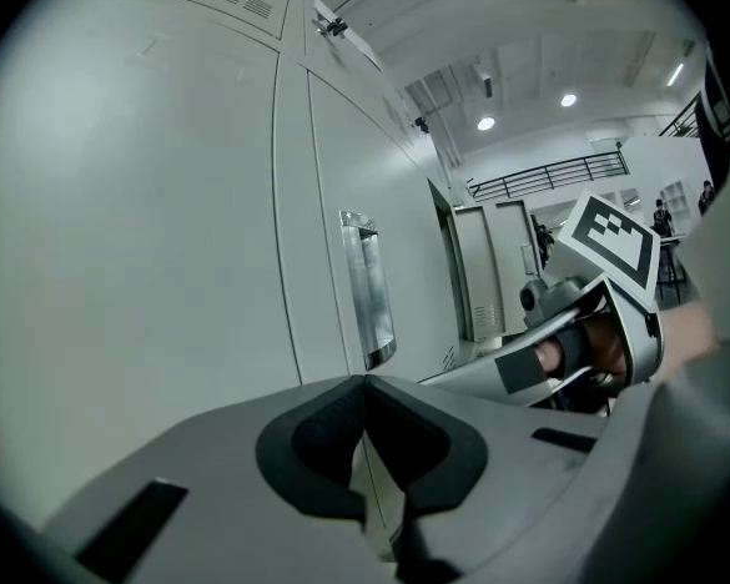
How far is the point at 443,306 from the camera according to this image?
272mm

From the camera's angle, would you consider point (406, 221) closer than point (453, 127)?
Yes

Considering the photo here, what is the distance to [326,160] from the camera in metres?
0.112

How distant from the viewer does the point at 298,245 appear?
90 mm

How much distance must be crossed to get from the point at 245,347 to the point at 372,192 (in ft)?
0.496

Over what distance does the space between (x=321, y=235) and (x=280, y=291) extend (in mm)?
41

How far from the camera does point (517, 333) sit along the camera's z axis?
20.13 inches

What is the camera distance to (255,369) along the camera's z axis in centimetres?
6.6

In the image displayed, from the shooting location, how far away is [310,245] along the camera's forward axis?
0.096 meters

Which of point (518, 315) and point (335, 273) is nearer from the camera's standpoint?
point (335, 273)

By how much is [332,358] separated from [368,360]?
1.24 inches

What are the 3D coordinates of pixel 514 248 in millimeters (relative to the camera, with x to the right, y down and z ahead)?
(472, -132, 497)

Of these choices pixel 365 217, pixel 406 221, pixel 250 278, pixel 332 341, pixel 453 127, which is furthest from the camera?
pixel 453 127

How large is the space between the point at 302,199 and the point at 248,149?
3.8 cm

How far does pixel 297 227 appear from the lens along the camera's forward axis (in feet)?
0.297

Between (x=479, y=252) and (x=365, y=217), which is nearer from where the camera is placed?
(x=365, y=217)

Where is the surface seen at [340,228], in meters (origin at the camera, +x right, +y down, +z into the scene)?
(-0.016, -0.040, 0.116)

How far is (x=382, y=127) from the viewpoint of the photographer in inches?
8.03

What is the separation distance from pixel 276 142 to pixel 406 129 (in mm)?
357

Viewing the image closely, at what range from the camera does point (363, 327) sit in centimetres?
12.2

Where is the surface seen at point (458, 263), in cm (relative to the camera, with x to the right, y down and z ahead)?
(29.4, -8.7, 55.5)

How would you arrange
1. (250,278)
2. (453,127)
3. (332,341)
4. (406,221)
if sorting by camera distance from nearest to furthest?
1. (250,278)
2. (332,341)
3. (406,221)
4. (453,127)

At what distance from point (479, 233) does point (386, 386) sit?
59.7 centimetres
